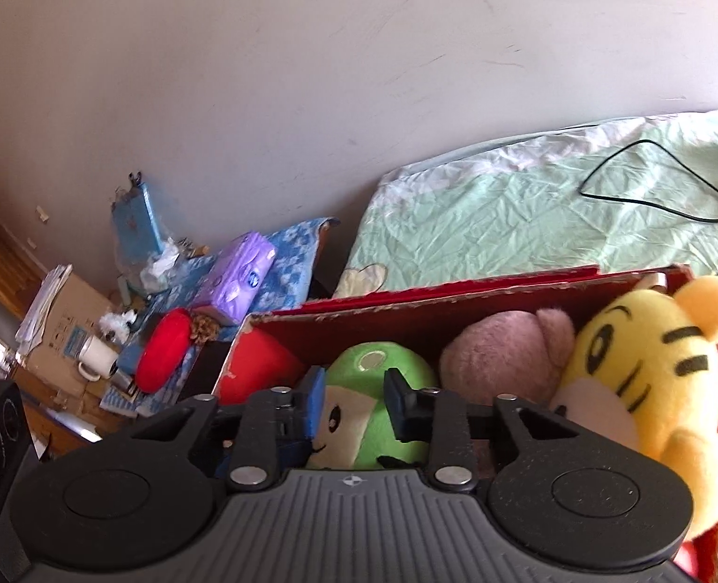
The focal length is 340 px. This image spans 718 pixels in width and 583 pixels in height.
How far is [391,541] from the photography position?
4.1 cm

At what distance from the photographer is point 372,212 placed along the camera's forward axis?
0.54 metres

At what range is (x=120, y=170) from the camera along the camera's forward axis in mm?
751

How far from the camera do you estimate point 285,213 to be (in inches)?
29.53

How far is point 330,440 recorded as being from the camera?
0.17 metres

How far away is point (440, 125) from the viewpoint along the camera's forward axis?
505 millimetres

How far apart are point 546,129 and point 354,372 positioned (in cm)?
49.3

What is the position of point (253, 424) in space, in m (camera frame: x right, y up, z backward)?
(-0.024, -0.031, -0.074)

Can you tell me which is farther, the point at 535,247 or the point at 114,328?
the point at 114,328

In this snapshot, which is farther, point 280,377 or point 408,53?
point 408,53

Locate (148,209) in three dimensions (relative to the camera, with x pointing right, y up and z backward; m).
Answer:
(-0.523, 0.204, -0.742)

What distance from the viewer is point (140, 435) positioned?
0.213ft

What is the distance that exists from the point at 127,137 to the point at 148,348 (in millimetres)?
538

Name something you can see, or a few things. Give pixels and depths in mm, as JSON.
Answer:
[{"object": "purple tissue pack", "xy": [242, 280], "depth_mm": 543}, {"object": "pink plush", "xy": [504, 355], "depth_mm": 149}, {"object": "yellow tiger plush", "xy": [645, 373], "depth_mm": 88}]

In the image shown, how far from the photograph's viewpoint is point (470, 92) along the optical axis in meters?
0.45

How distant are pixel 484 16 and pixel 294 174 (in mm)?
458

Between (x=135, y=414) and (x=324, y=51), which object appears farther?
(x=135, y=414)

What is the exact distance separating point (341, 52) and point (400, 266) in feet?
1.13
